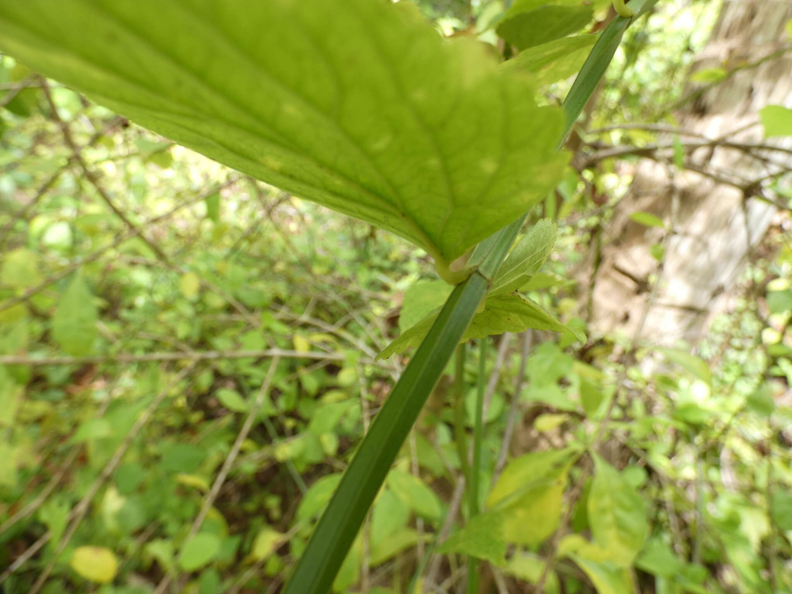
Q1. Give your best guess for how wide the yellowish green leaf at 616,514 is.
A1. 36 millimetres.

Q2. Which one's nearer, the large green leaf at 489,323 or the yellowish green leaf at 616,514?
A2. The large green leaf.

